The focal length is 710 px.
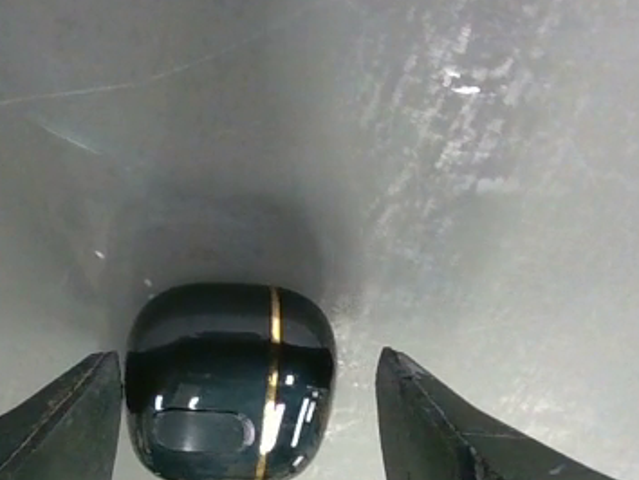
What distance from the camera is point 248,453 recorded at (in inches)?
5.58

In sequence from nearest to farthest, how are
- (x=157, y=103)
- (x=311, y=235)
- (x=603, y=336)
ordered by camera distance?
1. (x=157, y=103)
2. (x=311, y=235)
3. (x=603, y=336)

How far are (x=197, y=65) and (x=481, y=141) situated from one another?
0.056 meters

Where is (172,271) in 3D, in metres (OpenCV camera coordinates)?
(-0.031, 0.007, 0.148)

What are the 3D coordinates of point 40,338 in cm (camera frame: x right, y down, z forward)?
(-6.3, 2.2, 15.3)

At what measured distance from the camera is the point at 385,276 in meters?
0.156

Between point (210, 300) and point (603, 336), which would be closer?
point (210, 300)

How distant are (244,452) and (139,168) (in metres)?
0.061

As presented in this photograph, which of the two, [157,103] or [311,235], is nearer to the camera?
[157,103]

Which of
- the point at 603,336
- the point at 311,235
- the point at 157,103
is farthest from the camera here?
the point at 603,336

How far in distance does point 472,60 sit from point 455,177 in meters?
0.024

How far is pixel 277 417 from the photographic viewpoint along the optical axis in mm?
141

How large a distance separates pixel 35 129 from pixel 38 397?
0.161 feet

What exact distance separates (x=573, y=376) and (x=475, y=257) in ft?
0.162

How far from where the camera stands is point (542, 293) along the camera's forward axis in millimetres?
164

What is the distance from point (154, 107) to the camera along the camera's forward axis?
12.7cm

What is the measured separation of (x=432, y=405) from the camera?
114 mm

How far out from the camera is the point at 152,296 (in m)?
0.151

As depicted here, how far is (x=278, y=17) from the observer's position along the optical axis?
4.77 inches

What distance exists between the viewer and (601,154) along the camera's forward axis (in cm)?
14.5

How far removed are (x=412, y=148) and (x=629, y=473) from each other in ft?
0.425

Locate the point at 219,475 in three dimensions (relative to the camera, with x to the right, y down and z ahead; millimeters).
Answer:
(-21, 50, 145)
